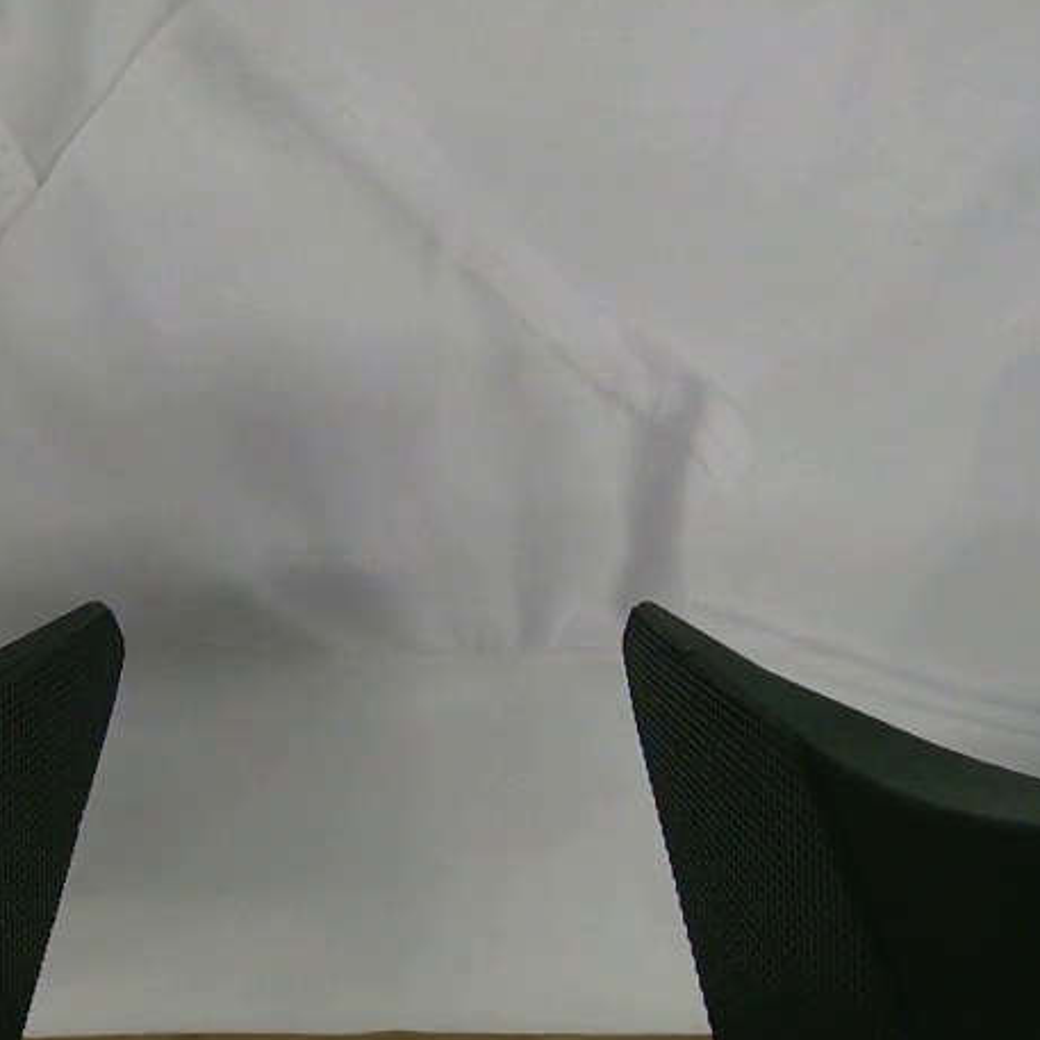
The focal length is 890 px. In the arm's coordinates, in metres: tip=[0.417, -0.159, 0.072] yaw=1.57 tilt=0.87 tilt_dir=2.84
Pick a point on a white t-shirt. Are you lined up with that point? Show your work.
White t-shirt: at (440, 308)
Where the gripper would land if it went straight down: (300, 584)
Offset right in the picture ≈ 0.032 m
Offset up in the picture ≈ 0.062 m
Picture right, in the arm's axes = (cos(yaw), sin(yaw)) = (cos(1.57), sin(1.57)) = (0.001, 1.000)
Picture up, in the arm's axes = (-sin(yaw), cos(yaw)) = (-1.000, 0.001)
Move = offset right × picture right + offset up × picture up = 0.032 × (0.001, 1.000) + 0.062 × (-1.000, 0.001) = (-0.062, 0.032) m
New position = tip + move = (0.417, -0.159) + (-0.062, 0.032) = (0.355, -0.127) m
Length of the move = √((-0.062)² + 0.032²) = 0.070 m
Lined up (within 0.02 m)? 0.070 ≥ 0.02, so no
